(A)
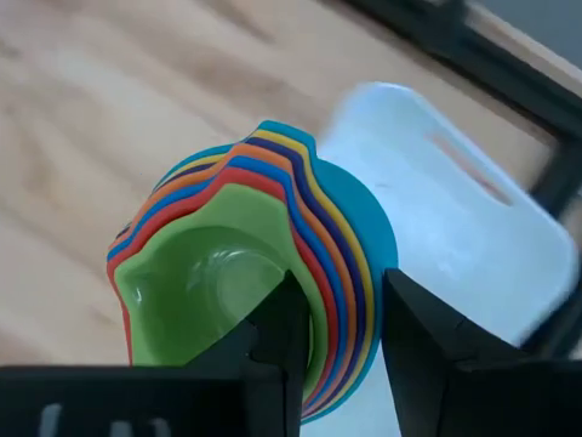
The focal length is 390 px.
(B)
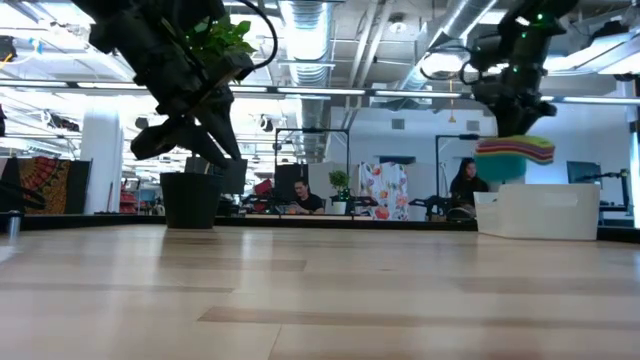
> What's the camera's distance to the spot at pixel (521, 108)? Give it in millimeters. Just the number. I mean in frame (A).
268
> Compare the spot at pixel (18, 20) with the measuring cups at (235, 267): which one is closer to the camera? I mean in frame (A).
measuring cups at (235, 267)
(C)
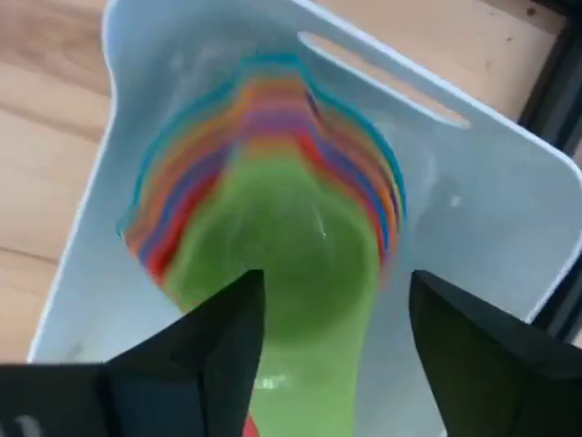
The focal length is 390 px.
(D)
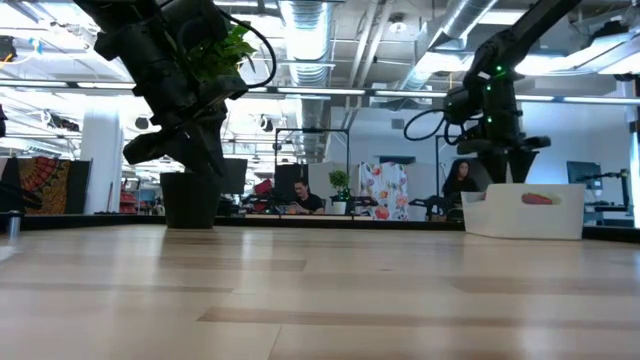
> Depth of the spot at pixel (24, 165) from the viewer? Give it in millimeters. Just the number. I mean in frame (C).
174
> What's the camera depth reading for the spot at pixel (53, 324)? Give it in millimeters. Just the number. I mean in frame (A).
286
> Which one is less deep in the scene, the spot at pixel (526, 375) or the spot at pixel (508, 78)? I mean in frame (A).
spot at pixel (526, 375)
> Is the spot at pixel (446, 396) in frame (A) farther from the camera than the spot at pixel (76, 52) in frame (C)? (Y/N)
N
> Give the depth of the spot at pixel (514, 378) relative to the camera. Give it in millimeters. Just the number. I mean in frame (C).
60
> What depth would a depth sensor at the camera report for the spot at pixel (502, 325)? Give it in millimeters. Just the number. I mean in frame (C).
71
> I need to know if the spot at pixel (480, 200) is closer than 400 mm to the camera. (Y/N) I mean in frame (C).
Y
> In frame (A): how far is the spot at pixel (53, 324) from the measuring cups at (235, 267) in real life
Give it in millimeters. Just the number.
235
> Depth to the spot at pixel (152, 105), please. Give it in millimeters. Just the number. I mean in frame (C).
168
